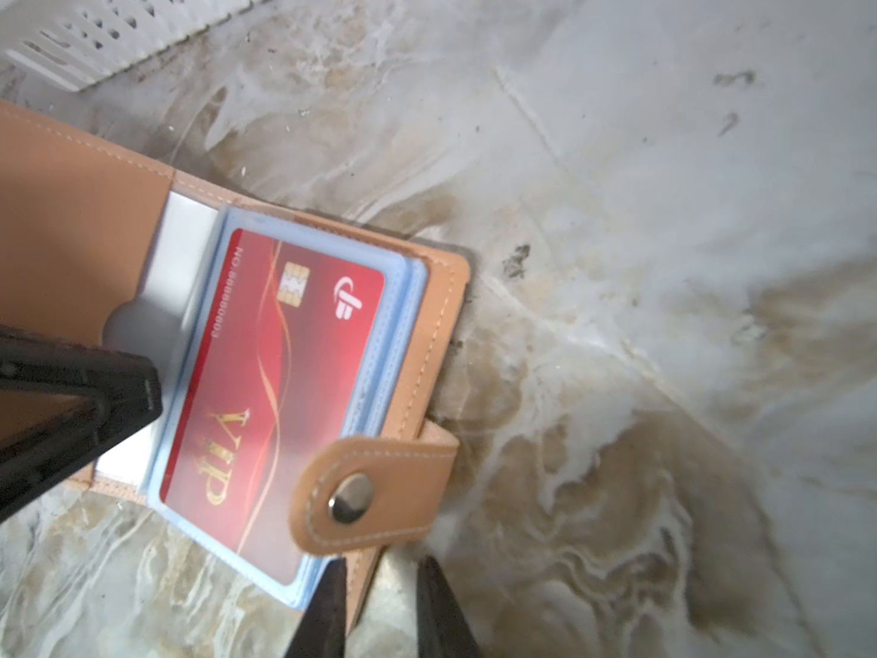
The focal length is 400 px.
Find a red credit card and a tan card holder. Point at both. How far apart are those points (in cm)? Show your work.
Red credit card: at (297, 299), depth ≈ 11.1 cm
Tan card holder: at (58, 199), depth ≈ 11.8 cm
Difference in the image plane ≈ 7.7 cm
Depth difference = 11.8 - 11.1 = 0.7 cm
Distance = sqrt(difference in the image plane^2 + depth difference^2) = sqrt(7.7^2 + 0.7^2) = 7.7 cm
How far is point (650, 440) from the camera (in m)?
0.09
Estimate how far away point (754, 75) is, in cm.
8.8
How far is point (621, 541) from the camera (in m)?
0.09
